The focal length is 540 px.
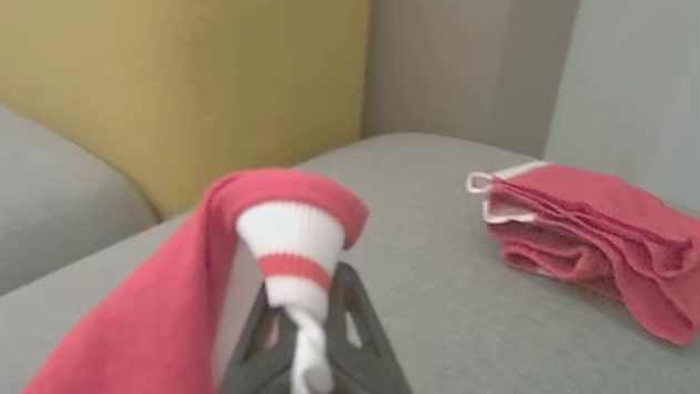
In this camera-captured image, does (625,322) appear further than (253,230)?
Yes

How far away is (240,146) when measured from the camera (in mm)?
611

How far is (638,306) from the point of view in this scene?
333 millimetres

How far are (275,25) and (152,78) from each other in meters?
0.14

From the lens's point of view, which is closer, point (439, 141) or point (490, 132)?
point (439, 141)

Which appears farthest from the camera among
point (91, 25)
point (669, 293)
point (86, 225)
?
point (91, 25)

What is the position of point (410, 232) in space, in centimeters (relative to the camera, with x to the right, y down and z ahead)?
(4.6, 2.8, 42.3)

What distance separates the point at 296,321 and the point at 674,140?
2.911 ft

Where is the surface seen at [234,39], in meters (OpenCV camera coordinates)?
(-0.118, -0.161, 0.555)

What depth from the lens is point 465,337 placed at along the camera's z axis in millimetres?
319

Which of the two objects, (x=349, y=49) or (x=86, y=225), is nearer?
(x=86, y=225)

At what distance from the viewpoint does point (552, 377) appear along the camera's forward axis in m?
0.30

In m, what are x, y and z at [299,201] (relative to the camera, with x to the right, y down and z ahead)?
(-0.009, 0.001, 0.091)

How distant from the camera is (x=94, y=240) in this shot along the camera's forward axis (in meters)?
0.55

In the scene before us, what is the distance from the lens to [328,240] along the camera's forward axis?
0.295 ft

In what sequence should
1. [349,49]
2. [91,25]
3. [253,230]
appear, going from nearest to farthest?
[253,230]
[91,25]
[349,49]

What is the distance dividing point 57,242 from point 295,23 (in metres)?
0.34

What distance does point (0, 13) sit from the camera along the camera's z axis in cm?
76.2

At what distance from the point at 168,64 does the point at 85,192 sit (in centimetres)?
16.3

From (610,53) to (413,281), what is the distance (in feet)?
2.11

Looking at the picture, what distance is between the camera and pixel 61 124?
0.74 m

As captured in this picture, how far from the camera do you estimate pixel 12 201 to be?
20.11 inches

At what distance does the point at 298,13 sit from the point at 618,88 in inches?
20.51
